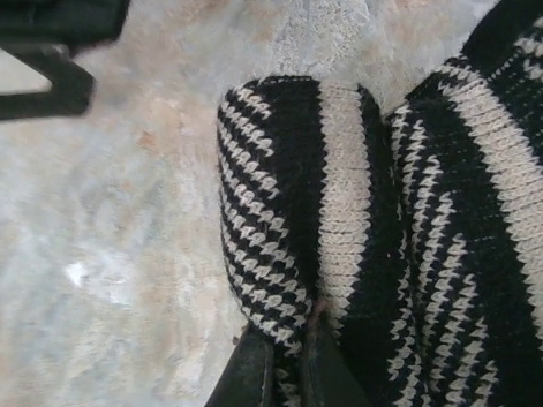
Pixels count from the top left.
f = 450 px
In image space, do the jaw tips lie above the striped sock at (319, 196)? no
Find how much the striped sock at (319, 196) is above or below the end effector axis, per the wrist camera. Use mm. 33 up
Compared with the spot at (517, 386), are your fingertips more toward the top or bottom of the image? top
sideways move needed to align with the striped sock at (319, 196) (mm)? 6 to the right
